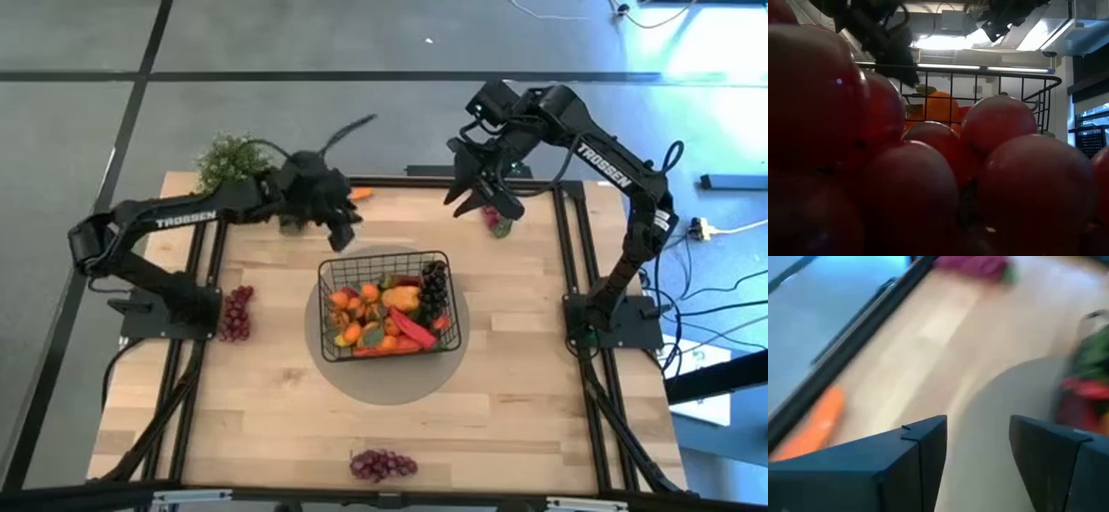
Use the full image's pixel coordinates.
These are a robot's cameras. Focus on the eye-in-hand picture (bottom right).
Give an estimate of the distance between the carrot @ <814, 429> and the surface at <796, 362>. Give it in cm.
118.0 cm
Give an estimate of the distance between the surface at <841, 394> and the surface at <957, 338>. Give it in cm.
18.2 cm
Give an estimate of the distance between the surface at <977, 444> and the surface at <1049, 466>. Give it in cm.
22.6 cm
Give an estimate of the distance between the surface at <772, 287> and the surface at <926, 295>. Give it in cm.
156.6 cm
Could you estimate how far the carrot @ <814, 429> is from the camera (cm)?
27.1 cm
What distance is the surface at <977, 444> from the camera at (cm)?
29.0 cm
